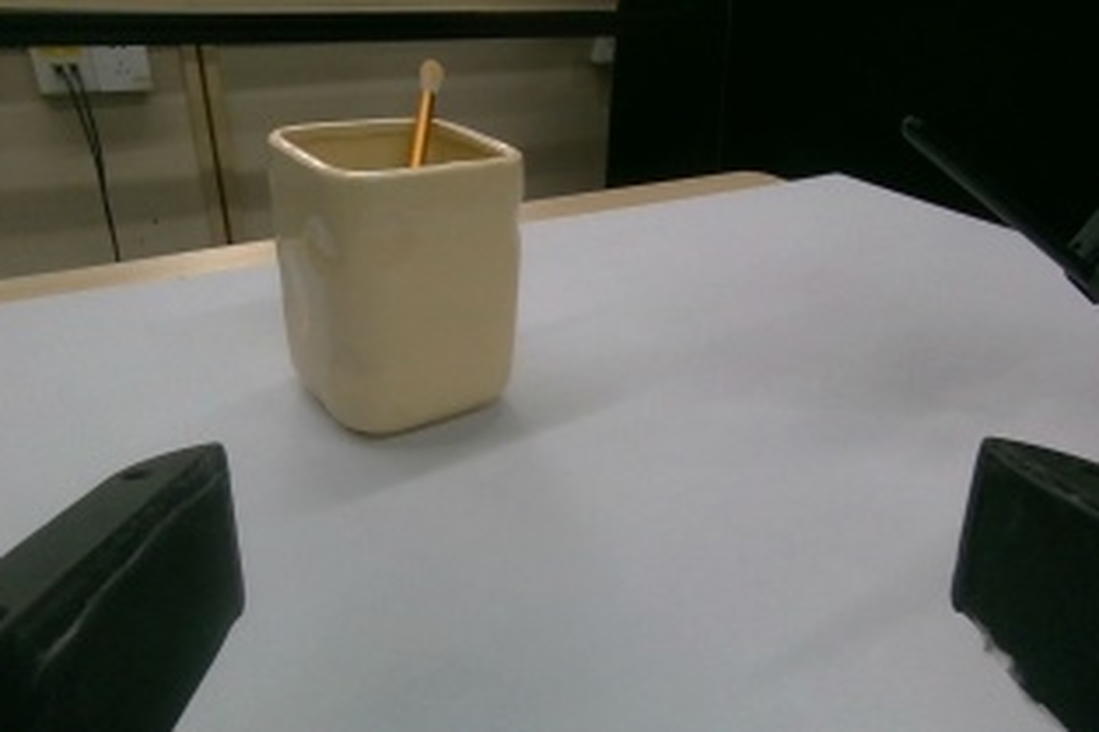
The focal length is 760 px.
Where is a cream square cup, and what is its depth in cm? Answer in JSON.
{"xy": [393, 236], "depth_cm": 26.6}
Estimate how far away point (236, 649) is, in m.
0.222
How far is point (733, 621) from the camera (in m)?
0.241
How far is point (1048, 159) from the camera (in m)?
1.005
